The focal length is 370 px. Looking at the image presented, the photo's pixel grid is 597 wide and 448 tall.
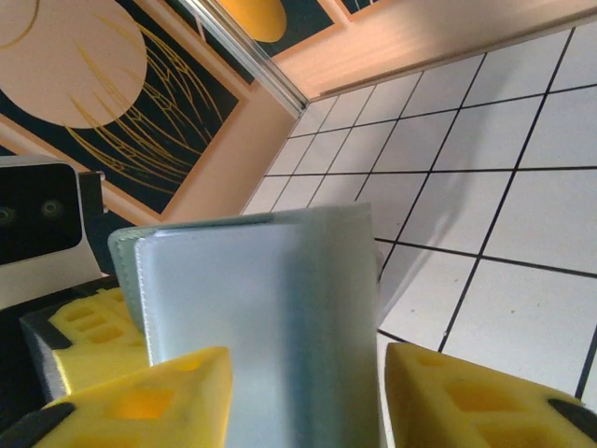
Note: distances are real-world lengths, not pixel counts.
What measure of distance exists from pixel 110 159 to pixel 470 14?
0.639 meters

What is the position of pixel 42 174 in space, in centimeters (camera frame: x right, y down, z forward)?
(-11.2, -2.4, 16.0)

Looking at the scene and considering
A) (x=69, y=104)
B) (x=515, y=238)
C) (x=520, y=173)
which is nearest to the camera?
(x=515, y=238)

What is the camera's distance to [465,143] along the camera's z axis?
16.95 inches

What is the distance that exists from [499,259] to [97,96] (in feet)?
2.289

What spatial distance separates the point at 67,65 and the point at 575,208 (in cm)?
76.6

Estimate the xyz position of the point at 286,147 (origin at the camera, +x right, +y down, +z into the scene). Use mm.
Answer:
(-24, -168, 774)

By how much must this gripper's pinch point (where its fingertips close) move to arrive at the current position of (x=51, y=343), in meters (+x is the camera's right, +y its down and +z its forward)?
(-0.086, 0.005, 0.031)

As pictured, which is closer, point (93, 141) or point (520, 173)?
point (520, 173)

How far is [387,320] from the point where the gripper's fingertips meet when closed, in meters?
0.299

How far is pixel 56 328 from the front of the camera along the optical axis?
13.4 cm

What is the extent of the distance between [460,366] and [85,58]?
0.784 meters

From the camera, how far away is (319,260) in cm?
8.4

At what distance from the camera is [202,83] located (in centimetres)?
77.1

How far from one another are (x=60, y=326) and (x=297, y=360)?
9.9cm

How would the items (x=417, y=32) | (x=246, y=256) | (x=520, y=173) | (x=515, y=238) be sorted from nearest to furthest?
(x=246, y=256) → (x=515, y=238) → (x=520, y=173) → (x=417, y=32)

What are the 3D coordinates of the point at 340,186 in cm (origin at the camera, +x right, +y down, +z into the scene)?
(6.4, -6.3, 56.2)

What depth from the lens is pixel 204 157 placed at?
2.577 feet

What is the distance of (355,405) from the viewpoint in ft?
0.297

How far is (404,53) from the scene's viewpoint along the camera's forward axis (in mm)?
611

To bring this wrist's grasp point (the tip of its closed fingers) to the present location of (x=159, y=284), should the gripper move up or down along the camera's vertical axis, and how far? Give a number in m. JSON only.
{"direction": "up", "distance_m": 0.018}

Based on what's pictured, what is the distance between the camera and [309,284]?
0.085 meters

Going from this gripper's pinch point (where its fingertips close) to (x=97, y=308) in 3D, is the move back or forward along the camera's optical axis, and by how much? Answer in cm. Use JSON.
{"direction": "forward", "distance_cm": 5.4}

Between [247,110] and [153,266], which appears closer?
[153,266]

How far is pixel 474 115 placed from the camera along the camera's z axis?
44.5cm

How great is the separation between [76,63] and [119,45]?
86mm

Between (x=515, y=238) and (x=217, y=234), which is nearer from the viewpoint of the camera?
(x=217, y=234)
